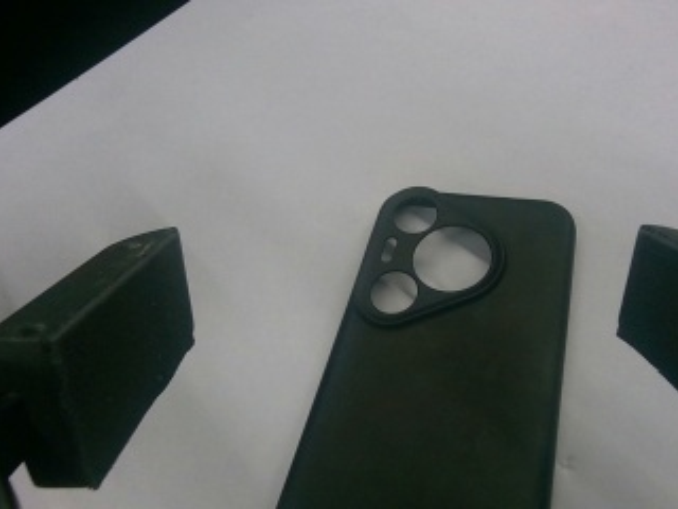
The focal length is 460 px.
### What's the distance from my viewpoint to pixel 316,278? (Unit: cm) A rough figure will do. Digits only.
19

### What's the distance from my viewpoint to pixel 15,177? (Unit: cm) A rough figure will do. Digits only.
32

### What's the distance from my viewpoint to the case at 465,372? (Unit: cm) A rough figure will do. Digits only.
14

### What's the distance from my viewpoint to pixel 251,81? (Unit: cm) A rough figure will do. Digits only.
30

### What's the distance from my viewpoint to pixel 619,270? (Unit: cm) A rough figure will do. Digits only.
16

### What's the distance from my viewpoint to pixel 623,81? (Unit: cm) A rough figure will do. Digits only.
20

